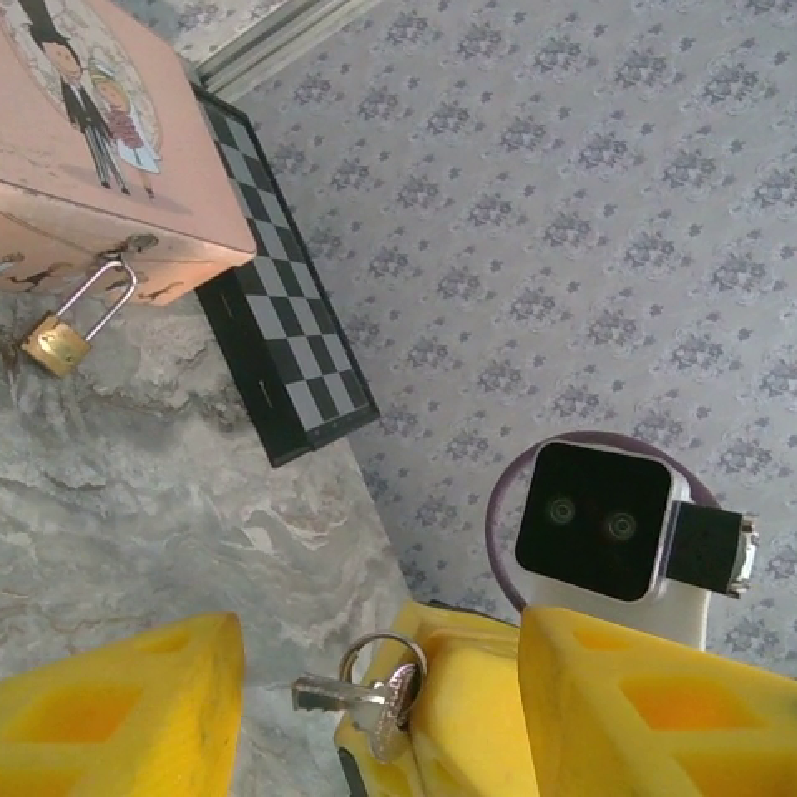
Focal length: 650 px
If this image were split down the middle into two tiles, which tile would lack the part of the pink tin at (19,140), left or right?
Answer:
Right.
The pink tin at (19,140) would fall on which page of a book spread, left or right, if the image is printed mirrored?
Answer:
Right.
